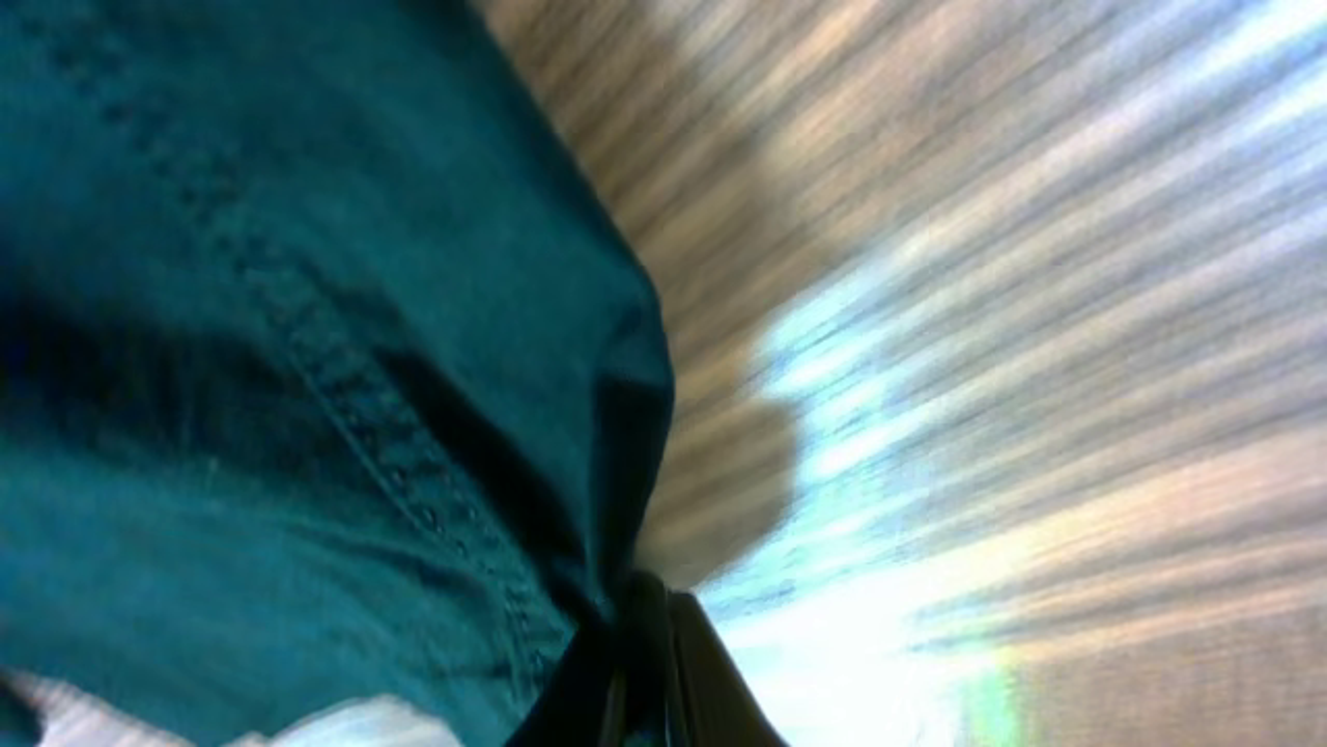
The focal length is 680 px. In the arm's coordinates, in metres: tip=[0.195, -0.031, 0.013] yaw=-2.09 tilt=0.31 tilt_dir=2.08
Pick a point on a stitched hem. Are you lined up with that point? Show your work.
Stitched hem: pixel (312, 374)
Where the gripper would land: (683, 472)
Error right in the picture ≈ -0.065 m
Error up in the picture ≈ 0.013 m
Picture right, in the arm's axes = (cos(yaw), sin(yaw)) = (cos(-2.09), sin(-2.09)) = (-0.496, -0.868)
Picture up, in the arm's axes = (-sin(yaw), cos(yaw)) = (0.868, -0.496)
Move = error right * picture right + error up * picture up = -0.065 * (-0.496, -0.868) + 0.013 * (0.868, -0.496) = (0.044, 0.050) m
Target = tip + move = (0.195, -0.031) + (0.044, 0.050) = (0.239, 0.019) m
Distance to move = sqrt(0.044^2 + 0.050^2) = 0.067 m
Lined up (within 0.02 m)? 0.067 >= 0.02, so no
